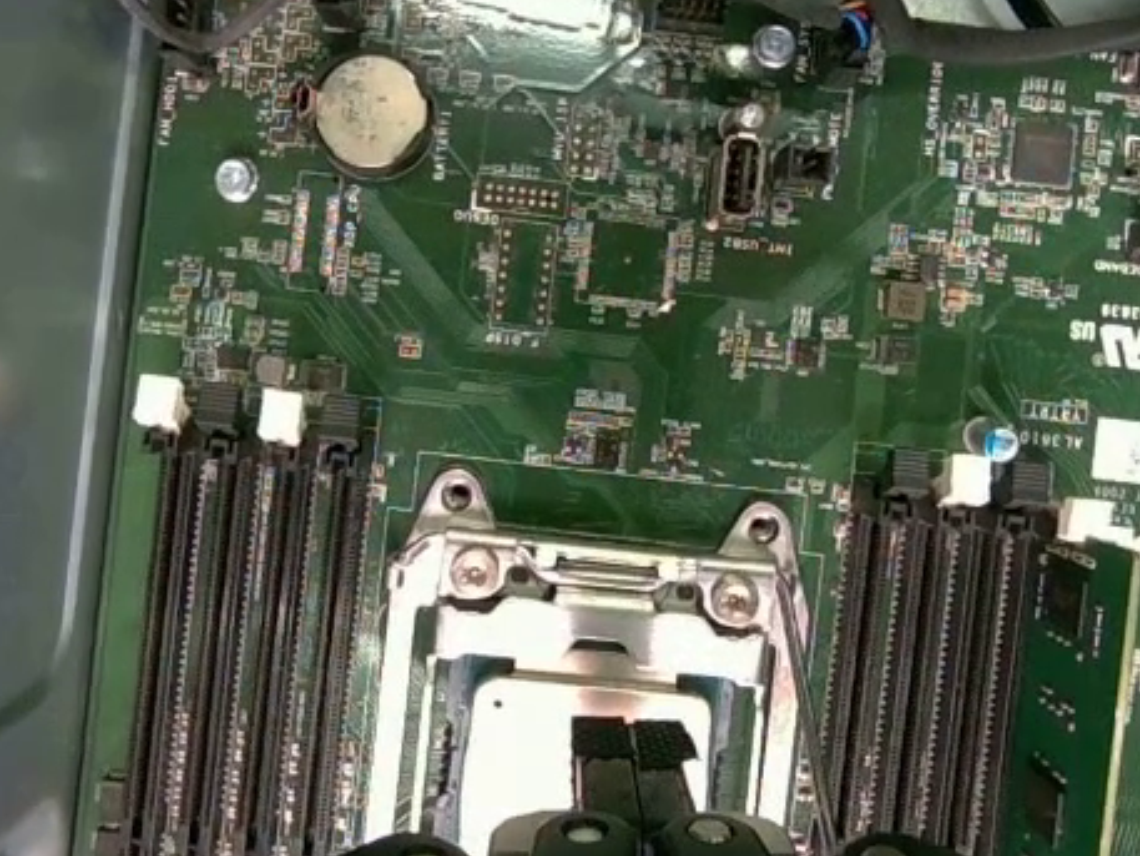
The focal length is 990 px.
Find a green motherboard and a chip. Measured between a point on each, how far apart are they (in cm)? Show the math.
Green motherboard: pixel (687, 265), depth: about 18.0 cm
Chip: pixel (1041, 141), depth: about 18.1 cm
Gap in the image plane: about 7.0 cm
Depth gap = 18.1 - 18.0 = 0.1 cm
Distance = sqrt(gap in the image plane^2 + depth gap^2) = sqrt(7.0^2 + 0.1^2) = 7.0 cm
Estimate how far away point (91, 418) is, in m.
0.172
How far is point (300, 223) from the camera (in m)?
0.179
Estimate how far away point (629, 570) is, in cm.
17.4
